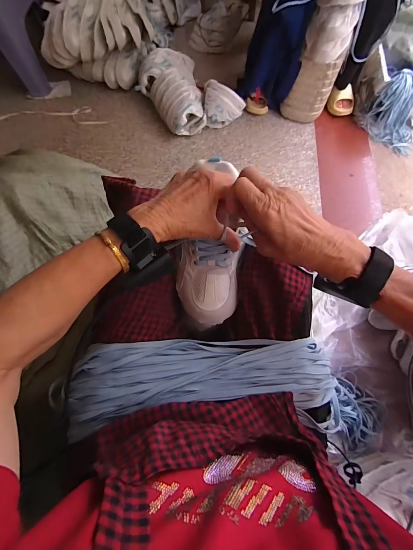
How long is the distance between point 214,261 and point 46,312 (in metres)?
0.22

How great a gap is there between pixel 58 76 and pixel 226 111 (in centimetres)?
80.5

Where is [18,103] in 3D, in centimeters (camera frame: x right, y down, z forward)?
(-83.1, -75.7, 120.7)

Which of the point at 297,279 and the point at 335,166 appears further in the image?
the point at 335,166

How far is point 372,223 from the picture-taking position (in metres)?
0.94

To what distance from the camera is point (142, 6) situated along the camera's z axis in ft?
3.54

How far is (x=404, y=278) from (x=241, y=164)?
88.6cm

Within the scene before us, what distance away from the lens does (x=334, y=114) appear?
3.700 ft

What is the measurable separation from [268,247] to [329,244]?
0.206 feet

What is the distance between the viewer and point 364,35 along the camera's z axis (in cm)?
89.5

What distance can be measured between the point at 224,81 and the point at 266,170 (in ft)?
2.51

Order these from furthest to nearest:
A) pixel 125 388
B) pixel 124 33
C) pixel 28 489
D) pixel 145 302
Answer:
pixel 124 33, pixel 28 489, pixel 145 302, pixel 125 388

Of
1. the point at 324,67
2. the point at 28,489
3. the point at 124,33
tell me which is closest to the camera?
the point at 28,489

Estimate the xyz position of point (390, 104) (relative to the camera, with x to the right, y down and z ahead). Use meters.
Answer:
(0.694, -0.643, 1.033)

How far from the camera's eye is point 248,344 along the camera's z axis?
37.9 cm

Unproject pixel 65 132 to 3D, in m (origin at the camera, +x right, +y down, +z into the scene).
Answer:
(-0.587, -0.591, 1.134)

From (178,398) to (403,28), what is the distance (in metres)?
1.54

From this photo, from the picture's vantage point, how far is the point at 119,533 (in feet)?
0.54

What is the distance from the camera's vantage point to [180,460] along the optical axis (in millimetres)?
231

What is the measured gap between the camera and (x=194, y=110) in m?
1.02

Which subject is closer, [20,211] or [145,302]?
[145,302]

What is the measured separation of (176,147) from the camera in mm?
1112

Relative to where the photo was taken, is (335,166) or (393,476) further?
(335,166)
